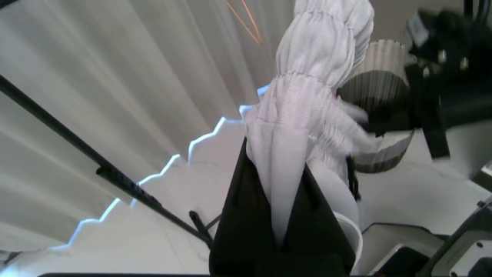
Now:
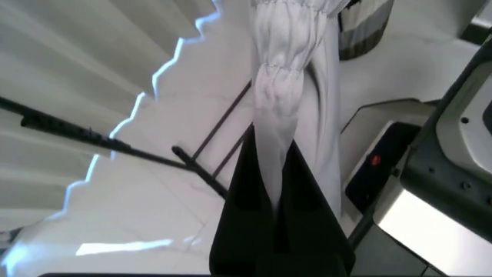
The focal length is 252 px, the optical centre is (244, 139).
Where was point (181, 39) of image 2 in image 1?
[223, 118]
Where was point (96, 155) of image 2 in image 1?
[117, 199]
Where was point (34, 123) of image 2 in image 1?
[105, 173]
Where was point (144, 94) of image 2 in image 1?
[178, 156]
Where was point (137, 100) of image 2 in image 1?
[171, 160]
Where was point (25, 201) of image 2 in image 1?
[42, 226]
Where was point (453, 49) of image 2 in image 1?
[465, 188]
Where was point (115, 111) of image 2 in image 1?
[150, 164]
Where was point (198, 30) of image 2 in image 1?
[240, 114]
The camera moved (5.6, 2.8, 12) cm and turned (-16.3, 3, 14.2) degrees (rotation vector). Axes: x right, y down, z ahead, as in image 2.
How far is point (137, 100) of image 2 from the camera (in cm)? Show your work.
Match in image 1: (171, 160)
Lens distortion: small
With the camera's turn undone = (171, 160) rotated by (16.3, -3, -14.2) degrees = (155, 108)
Shift in x = 155 − 137 = 18 px
Pixels from centre = 155 − 244 = -89 px
Depth = (focal length × move right − pixels from centre × move ahead) / shift = (252 × 5.6 − (-89) × 12) / 18 = (1411.2 − (-1068)) / 18 = 2479.2 / 18 = 137.7 cm
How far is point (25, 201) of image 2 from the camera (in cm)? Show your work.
Match in image 1: (42, 226)
Lens distortion: small
With the camera's turn undone = (42, 226) rotated by (16.3, -3, -14.2) degrees = (55, 199)
Shift in x = 55 − 25 = 30 px
Pixels from centre = 55 − 244 = -189 px
Depth = (focal length × move right − pixels from centre × move ahead) / shift = (252 × 5.6 − (-189) × 12) / 30 = (1411.2 − (-2268)) / 30 = 3679.2 / 30 = 122.6 cm
